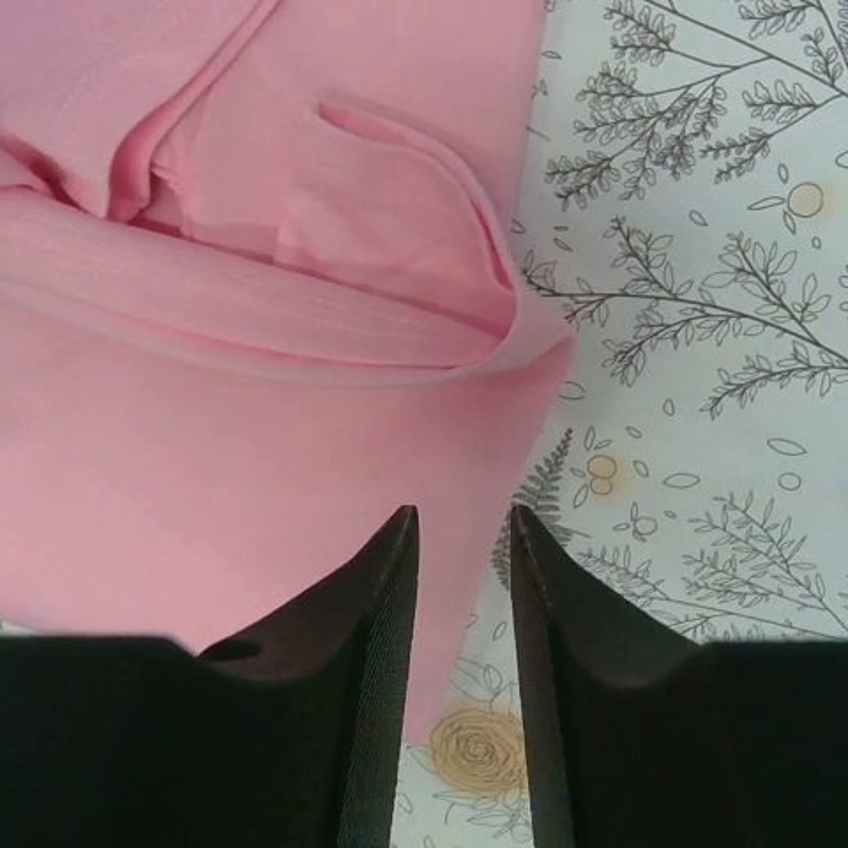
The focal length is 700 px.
Are my fingertips within 7.2 cm of the pink cloth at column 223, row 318? True or false? False.
